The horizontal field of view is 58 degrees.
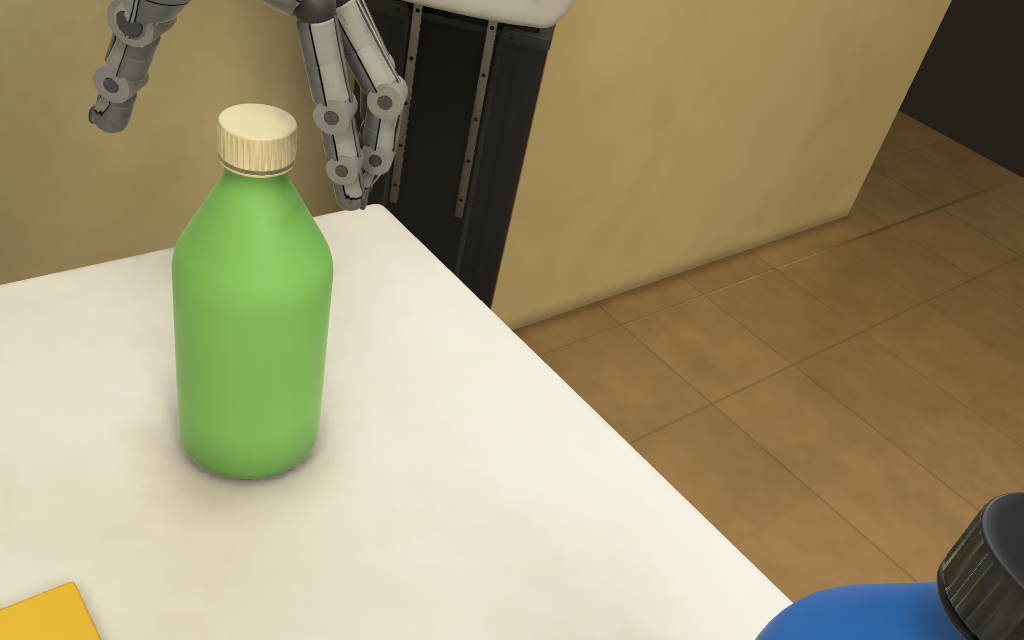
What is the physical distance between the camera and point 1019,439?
216.9cm

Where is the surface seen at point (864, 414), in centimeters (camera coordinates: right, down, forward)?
(81.5, 21.8, 213.1)

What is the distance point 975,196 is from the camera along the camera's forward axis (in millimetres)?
3213

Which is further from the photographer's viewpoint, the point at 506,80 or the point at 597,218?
the point at 597,218

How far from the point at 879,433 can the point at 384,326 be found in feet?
5.548

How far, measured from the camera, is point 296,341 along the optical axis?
1.648ft

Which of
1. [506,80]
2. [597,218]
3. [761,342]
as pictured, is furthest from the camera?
[761,342]

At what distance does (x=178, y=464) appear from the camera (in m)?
0.558

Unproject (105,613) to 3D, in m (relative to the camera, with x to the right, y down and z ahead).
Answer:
(-0.209, 0.151, 0.474)

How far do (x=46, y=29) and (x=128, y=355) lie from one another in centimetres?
69.4

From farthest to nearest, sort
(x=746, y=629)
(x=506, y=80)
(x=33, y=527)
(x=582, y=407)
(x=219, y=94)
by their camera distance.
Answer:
(x=219, y=94), (x=506, y=80), (x=582, y=407), (x=746, y=629), (x=33, y=527)

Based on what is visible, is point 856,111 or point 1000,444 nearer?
point 1000,444

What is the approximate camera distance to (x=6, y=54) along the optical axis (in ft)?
3.630

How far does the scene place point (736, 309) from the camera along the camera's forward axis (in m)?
2.372

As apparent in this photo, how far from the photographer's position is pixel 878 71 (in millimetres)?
2476

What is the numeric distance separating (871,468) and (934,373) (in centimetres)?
47.3

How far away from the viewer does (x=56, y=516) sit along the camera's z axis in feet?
1.684

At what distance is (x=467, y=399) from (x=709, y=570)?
0.654ft

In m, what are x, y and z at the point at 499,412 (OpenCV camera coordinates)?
(-0.009, 0.065, 0.647)

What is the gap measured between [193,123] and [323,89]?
3.243 ft

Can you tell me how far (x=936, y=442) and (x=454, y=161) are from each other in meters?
1.456

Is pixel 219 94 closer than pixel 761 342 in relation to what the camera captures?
Yes

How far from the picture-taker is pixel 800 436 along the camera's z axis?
6.648 feet
